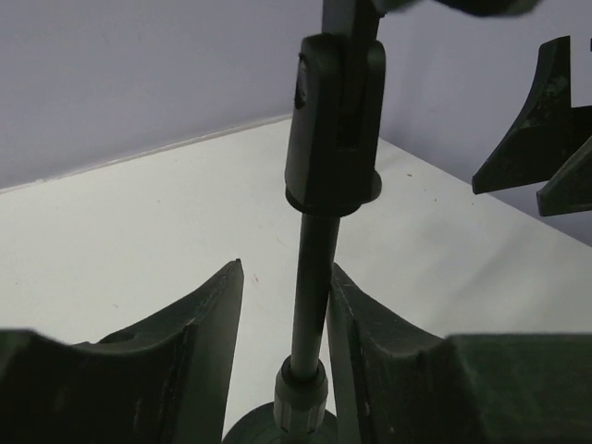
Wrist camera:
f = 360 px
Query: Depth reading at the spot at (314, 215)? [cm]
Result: 10.0
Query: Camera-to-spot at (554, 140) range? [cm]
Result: 26.3
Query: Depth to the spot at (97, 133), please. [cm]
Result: 53.0
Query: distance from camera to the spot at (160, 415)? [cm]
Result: 6.3
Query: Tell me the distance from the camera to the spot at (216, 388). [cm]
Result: 9.9
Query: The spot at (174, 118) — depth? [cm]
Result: 59.6
